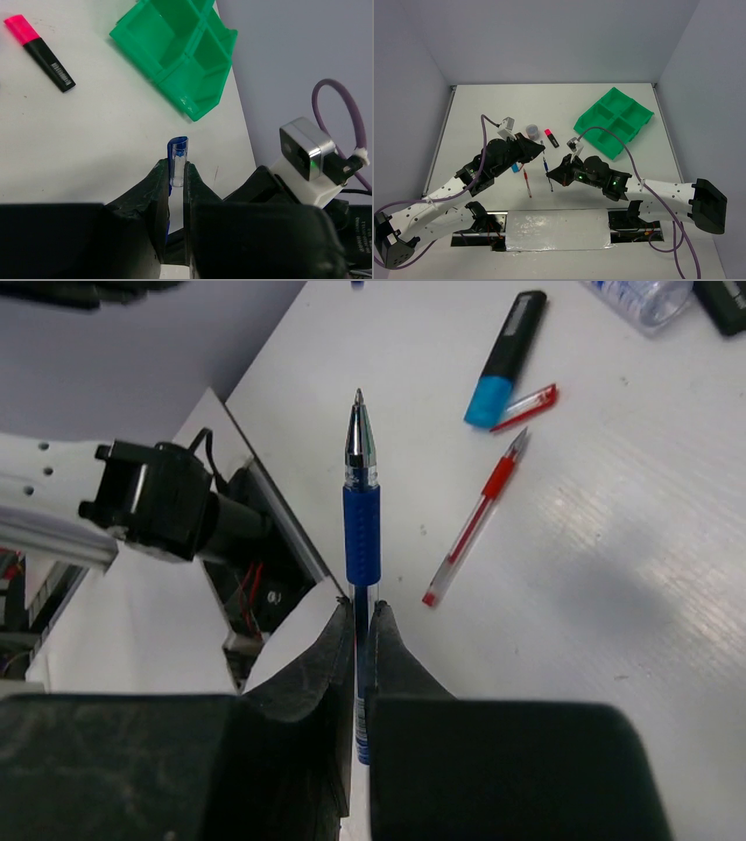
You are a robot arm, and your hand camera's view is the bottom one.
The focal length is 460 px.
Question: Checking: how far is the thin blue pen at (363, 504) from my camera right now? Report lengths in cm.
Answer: 12.6

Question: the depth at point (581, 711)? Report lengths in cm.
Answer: 3.4

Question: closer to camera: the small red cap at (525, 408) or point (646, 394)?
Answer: point (646, 394)

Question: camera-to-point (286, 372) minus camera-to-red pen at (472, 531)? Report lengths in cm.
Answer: 21.2

